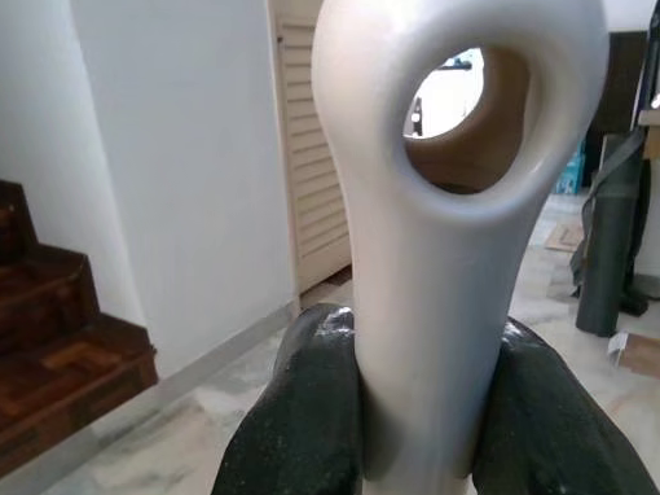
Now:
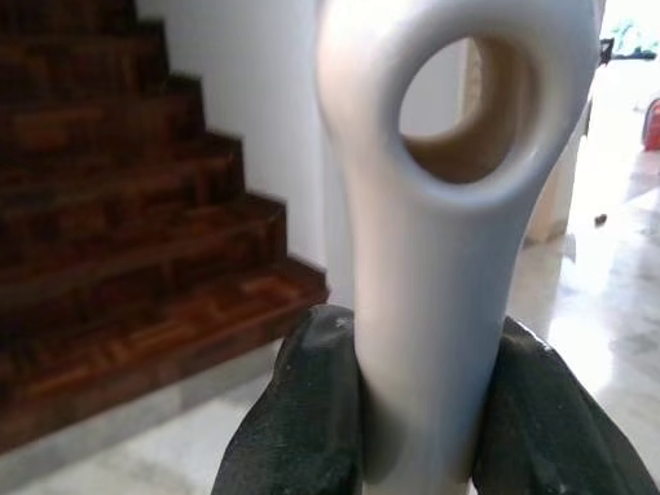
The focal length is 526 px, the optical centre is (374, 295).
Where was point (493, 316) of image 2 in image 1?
on the gripper
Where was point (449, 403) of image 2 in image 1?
on the gripper
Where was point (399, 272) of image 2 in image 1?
moved
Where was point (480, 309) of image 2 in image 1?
on the gripper
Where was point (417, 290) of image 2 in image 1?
moved
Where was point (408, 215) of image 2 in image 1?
moved
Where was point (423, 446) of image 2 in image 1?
on the gripper
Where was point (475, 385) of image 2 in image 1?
on the gripper
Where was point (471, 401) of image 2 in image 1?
on the gripper
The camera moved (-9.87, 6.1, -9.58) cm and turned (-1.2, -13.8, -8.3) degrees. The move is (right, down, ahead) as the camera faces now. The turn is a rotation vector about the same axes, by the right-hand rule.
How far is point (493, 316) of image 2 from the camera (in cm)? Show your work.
In image 1: it moves with the camera, so can't triangulate
Depth by eye ≈ 6.9 cm
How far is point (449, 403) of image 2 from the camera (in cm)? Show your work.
In image 1: it moves with the camera, so can't triangulate
Depth by eye ≈ 7.3 cm
